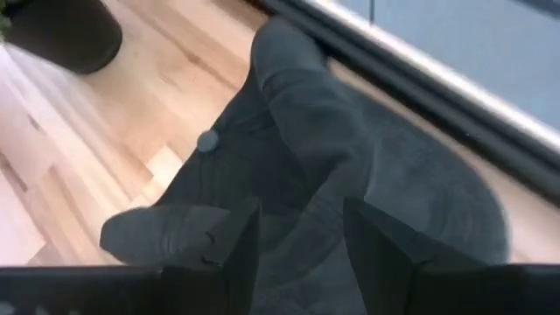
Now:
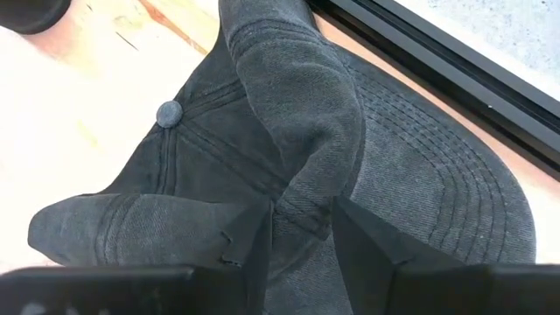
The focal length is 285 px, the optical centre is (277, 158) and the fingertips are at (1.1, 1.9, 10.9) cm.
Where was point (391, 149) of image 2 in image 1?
[394, 167]
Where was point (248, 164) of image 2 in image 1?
[278, 182]
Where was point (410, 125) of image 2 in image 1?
[410, 148]
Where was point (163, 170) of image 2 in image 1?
[205, 187]
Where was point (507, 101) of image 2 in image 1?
[484, 130]
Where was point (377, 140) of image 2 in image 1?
[383, 160]
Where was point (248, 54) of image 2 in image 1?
[280, 96]
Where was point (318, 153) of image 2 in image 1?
[337, 171]
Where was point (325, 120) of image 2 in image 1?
[343, 146]
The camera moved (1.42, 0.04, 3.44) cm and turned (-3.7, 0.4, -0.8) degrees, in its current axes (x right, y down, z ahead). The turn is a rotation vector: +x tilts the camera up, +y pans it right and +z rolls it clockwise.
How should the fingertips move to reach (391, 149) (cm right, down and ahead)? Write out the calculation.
Match in image 1: (394, 167)
Lens distortion: small
Without the rotation = (394, 167) rotated by (3.7, -0.4, 0.8) degrees = (392, 150)
Disparity in x = 392 - 391 = 1 px, too small to triangulate
Depth by eye ≈ 12.7 cm
Right of the camera = (x - centre x) × depth / focal length = (391 - 277) × 12.7 / 285 = 5.1 cm
Down from the camera = (y - centre y) × depth / focal length = (149 - 158) × 12.7 / 285 = -0.4 cm
Offset = (right, down, depth) - fingertips = (5.1, -0.4, 12.7) - (1.1, 1.9, 10.9) = (4.0, -2.3, 1.8) cm
Between the fingers? no
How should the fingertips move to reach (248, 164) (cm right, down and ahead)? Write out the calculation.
Match in image 1: (278, 182)
Lens distortion: small
Without the rotation = (278, 182) rotated by (3.7, -0.4, 0.8) degrees = (276, 164)
Disparity in x = 276 - 248 = 28 px
Pixels from centre = 276 - 277 = -1 px
Depth = (focal length × move right - pixels from centre × move ahead) / disparity = (285 × 1.42 - (-1) × 3.44) / 28 = (404.7 - (-3.44)) / 28 = 408.14 / 28 = 14.6 cm
Right of the camera = (x - centre x) × depth / focal length = (248 - 277) × 14.6 / 285 = -1.5 cm
Down from the camera = (y - centre y) × depth / focal length = (164 - 158) × 14.6 / 285 = 0.3 cm
Offset = (right, down, depth) - fingertips = (-1.5, 0.3, 14.6) - (1.1, 1.9, 10.9) = (-2.6, -1.6, 3.7) cm
Between the fingers? no
